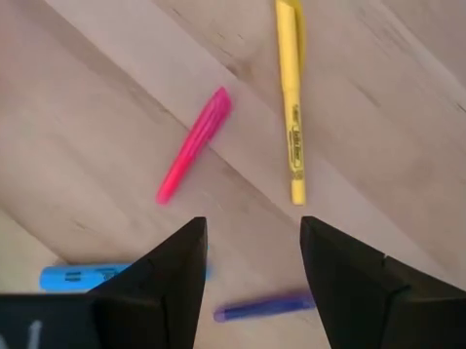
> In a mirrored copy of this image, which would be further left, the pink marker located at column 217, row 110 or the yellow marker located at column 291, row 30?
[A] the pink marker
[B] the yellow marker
B
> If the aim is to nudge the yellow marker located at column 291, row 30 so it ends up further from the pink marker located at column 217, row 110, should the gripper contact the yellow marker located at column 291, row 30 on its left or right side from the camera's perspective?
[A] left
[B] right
A
